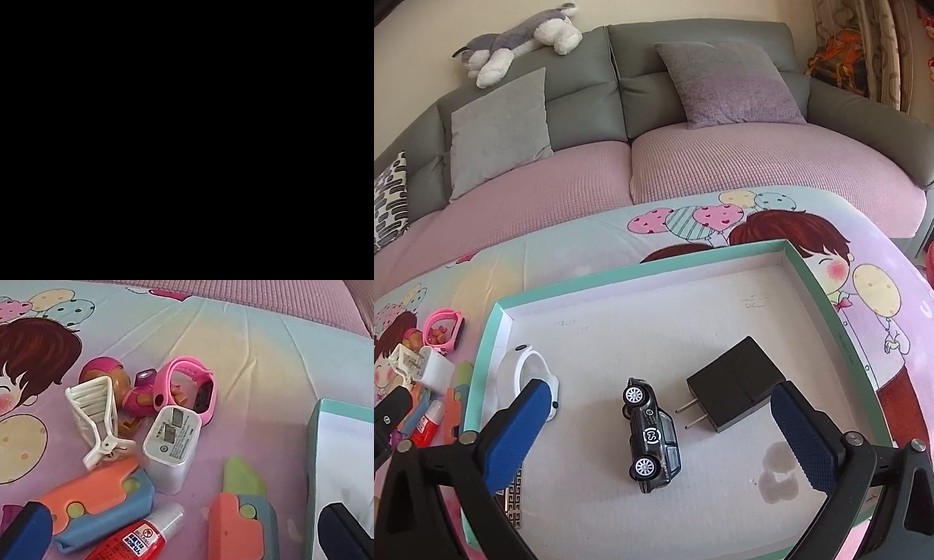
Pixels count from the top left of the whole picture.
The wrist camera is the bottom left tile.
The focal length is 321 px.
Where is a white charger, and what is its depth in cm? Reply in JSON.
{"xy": [171, 446], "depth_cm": 18.5}
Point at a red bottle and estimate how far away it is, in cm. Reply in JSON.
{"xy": [127, 550], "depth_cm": 16.1}
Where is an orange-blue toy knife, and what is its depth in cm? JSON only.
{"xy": [242, 550], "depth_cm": 16.5}
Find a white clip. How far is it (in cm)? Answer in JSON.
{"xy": [98, 416], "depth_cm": 19.1}
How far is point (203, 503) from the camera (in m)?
0.203
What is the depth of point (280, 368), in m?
0.291
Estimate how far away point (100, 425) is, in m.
0.193
